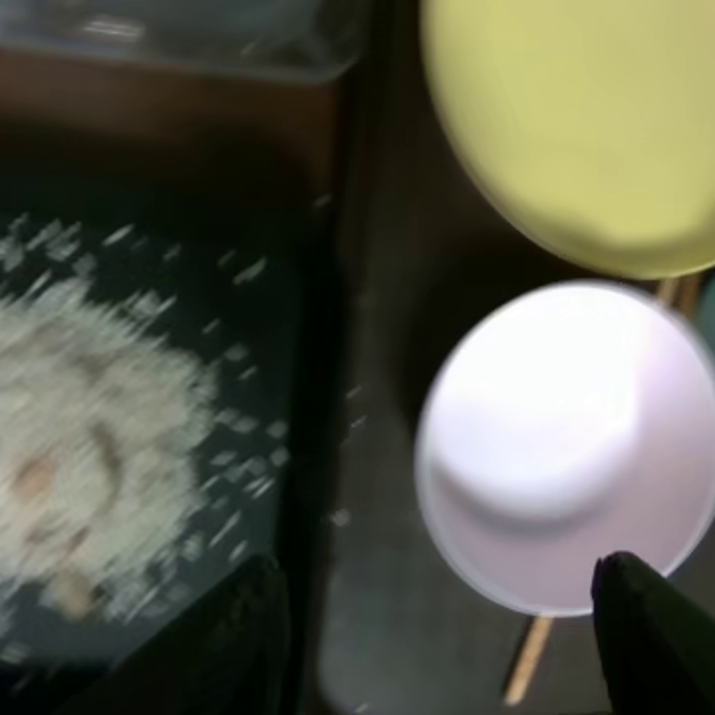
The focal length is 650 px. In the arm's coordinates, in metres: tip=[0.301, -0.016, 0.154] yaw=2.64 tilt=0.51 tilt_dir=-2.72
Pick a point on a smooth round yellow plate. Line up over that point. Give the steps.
Smooth round yellow plate: pixel (636, 110)
Where the gripper would land: (298, 423)
Gap right in the image ≈ 0.143 m
Gap up in the image ≈ 0.132 m
Image right, in the arm's axes = (cos(yaw), sin(yaw)) = (cos(2.64), sin(2.64)) = (-0.877, 0.481)
Image up, in the arm's axes = (-sin(yaw), cos(yaw)) = (-0.481, -0.877)
Move = gap right × image right + gap up × image up = 0.143 × (-0.877, 0.481) + 0.132 × (-0.481, -0.877) = (-0.189, -0.047) m
Target = tip + move = (0.301, -0.016) + (-0.189, -0.047) = (0.112, -0.063) m
Distance to move = √((-0.189)² + (-0.047)²) = 0.195 m
Lined up to begin with (within 0.02 m)? 0.195 ≥ 0.02, so no
